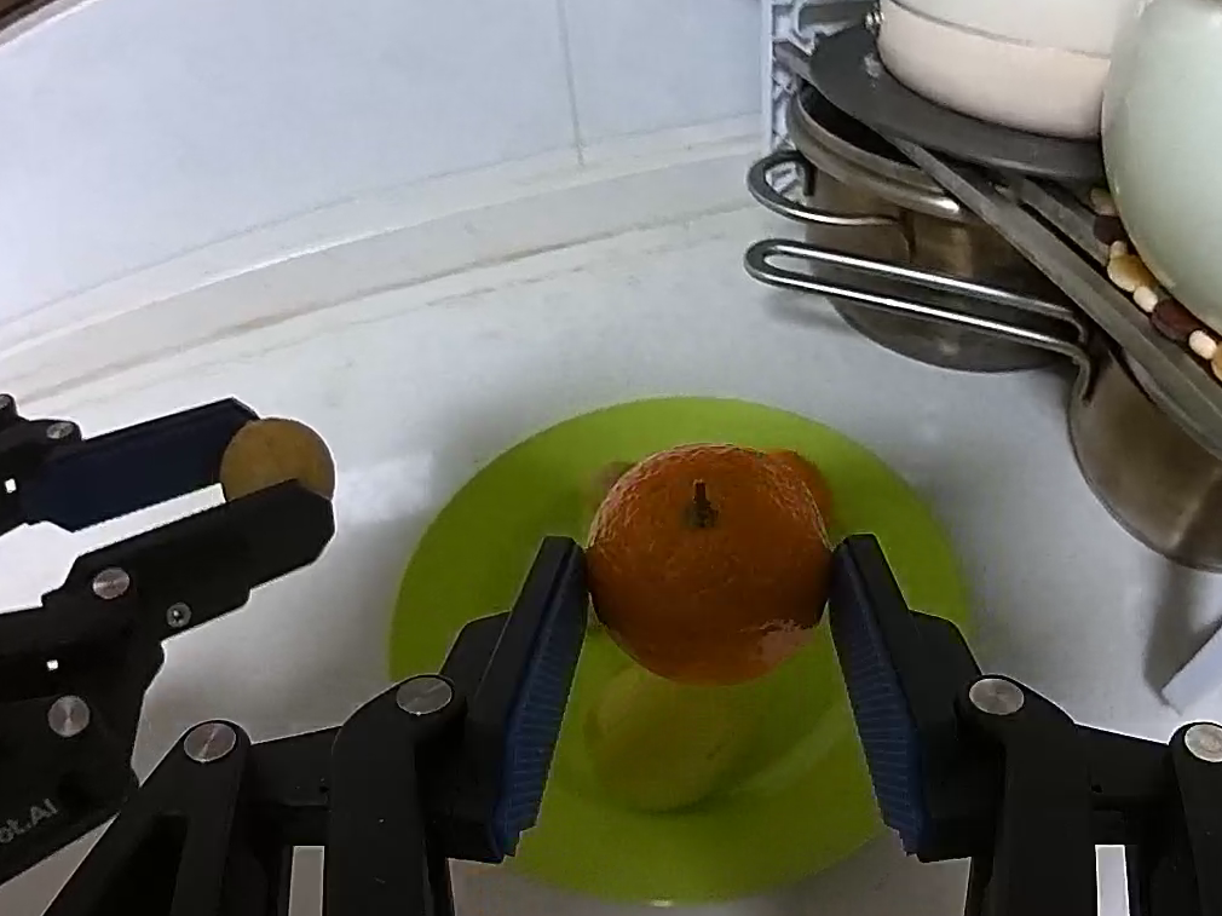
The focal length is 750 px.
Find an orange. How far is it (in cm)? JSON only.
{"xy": [707, 539], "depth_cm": 10.3}
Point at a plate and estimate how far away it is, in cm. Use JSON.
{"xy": [794, 812], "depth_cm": 20.9}
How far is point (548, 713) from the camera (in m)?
0.084
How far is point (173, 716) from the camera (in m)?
0.234
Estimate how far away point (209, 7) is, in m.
0.321
